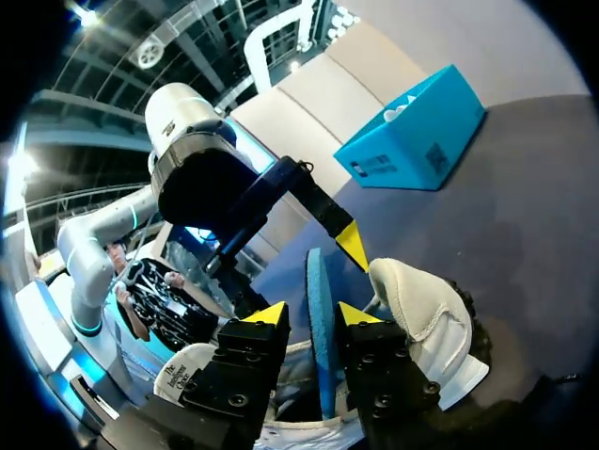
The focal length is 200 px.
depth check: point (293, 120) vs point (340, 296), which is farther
point (293, 120)
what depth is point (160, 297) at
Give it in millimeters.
992 millimetres
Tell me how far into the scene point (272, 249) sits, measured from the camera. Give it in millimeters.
2236 millimetres
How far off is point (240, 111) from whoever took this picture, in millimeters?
1695 millimetres
